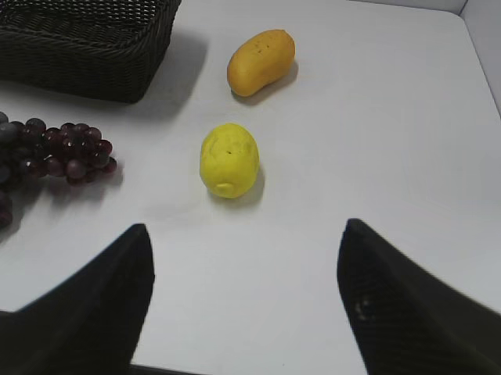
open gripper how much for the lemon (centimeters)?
5.4 cm

